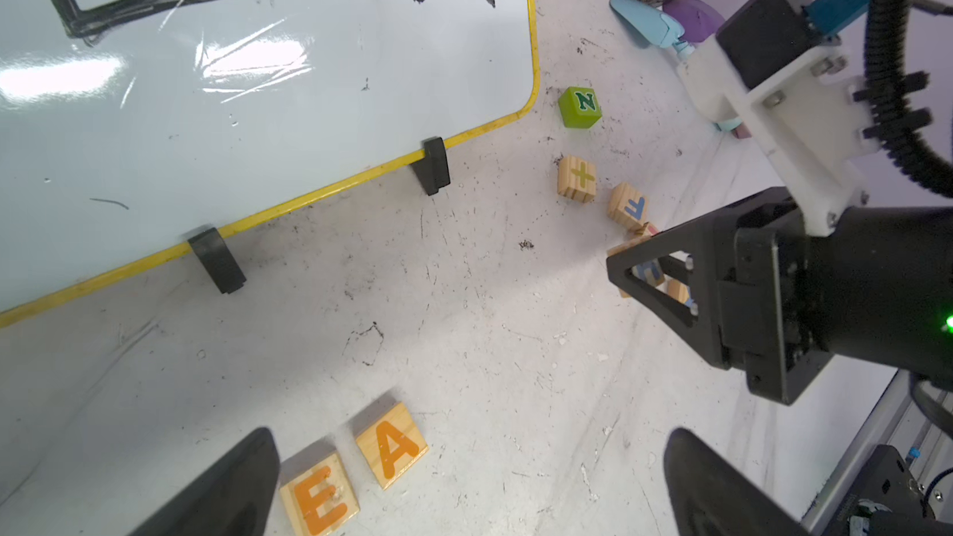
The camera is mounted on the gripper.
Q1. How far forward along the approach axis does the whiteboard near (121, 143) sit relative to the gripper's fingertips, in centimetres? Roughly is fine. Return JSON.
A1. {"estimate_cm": 11}

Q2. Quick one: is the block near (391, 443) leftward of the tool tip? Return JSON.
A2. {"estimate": true}

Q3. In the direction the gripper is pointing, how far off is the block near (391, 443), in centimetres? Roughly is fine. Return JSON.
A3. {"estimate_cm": 8}

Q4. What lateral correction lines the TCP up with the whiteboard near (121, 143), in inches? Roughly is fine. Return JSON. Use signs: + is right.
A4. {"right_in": -6}

